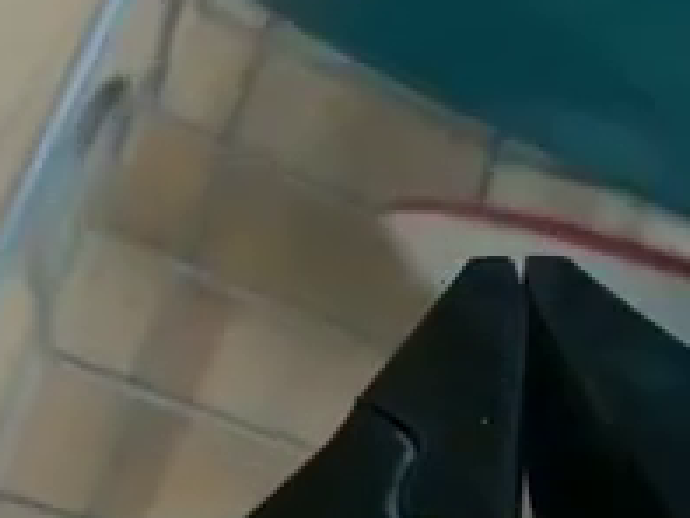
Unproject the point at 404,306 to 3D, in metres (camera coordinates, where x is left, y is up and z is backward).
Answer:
(-0.015, -0.011, -0.278)

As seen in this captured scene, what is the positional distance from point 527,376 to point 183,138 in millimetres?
186

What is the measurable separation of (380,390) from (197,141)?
191mm

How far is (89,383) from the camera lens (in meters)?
0.248

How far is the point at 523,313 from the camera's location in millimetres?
94

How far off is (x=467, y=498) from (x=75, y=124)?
0.205 metres

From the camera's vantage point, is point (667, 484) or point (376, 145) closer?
point (667, 484)

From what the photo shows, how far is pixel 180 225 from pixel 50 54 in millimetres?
47

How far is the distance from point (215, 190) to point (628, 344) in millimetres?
187

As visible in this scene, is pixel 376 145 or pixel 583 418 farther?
pixel 376 145

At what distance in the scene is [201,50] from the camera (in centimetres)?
26.9

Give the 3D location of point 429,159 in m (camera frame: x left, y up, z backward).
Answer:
(-0.021, 0.025, -0.286)

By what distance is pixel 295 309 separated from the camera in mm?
268

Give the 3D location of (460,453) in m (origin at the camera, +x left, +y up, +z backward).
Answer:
(-0.007, -0.012, -0.071)

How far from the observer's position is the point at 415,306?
0.916 feet

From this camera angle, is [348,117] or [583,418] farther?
[348,117]

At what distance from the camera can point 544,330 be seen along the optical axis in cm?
9.0

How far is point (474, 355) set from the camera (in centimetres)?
8.5

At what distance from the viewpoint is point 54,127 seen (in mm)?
253

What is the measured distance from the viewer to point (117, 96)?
0.260 metres
